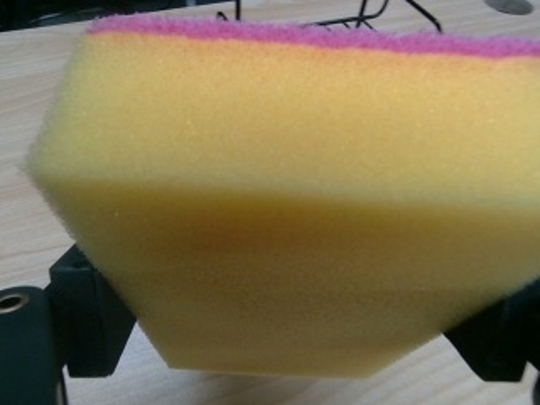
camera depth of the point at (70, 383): 6 in.
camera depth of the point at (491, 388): 7 in.
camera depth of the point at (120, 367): 6 in.
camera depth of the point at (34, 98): 10 in.
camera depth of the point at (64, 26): 13 in.
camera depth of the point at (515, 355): 3 in.
